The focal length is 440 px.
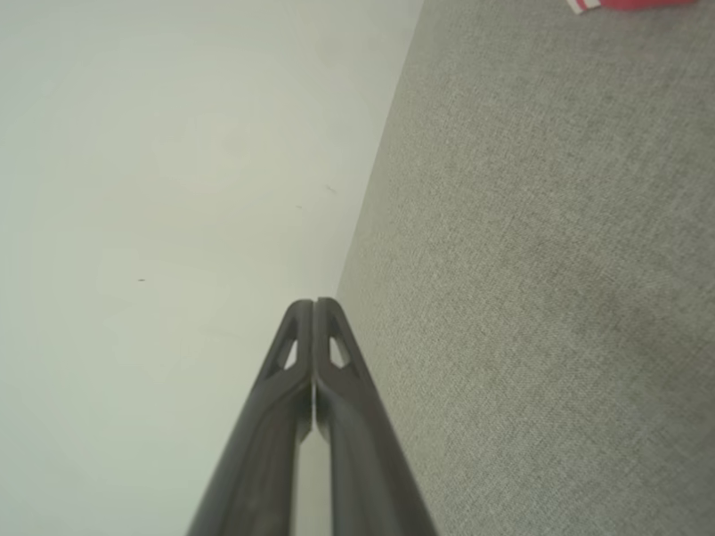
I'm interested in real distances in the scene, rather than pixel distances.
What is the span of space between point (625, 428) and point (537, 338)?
0.050 meters

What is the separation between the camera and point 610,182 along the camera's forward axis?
0.550 ft

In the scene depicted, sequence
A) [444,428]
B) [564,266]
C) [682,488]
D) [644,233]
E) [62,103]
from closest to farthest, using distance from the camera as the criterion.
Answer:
[682,488] → [644,233] → [564,266] → [444,428] → [62,103]

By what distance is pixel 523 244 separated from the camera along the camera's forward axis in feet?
0.678

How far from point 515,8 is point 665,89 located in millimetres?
132

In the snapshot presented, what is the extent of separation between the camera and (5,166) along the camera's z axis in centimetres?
44.2

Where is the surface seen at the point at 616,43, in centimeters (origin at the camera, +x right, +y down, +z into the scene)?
(9.9, -8.6, 17.7)

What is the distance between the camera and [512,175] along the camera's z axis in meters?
0.224

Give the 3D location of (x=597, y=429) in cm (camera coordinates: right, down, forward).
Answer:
(8.4, 5.7, 15.2)

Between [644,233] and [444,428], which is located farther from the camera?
[444,428]

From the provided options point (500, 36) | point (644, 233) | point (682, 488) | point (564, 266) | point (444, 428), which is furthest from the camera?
point (500, 36)

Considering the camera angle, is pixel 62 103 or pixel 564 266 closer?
pixel 564 266

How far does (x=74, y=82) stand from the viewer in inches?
17.30

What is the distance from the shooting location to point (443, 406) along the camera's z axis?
0.793ft

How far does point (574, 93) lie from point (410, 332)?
170 mm

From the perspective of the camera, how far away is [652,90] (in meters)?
0.158

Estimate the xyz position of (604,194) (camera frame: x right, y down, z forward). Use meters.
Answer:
(0.091, -0.027, 0.169)

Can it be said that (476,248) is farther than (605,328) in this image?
Yes

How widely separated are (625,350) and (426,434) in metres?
0.134

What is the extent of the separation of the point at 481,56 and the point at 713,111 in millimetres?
174

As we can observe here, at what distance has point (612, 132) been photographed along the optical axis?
0.171 meters

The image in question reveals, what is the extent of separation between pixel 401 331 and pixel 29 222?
0.441 meters

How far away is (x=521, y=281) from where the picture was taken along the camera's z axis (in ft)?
0.664
